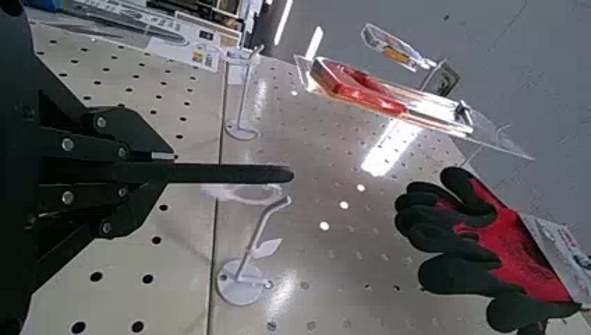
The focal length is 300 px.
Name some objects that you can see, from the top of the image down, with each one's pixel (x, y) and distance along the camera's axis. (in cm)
1. red tool in clear packaging: [338, 80], 29.1 cm
2. orange packaged item: [340, 81], 28.8 cm
3. red and black glove: [484, 244], 20.4 cm

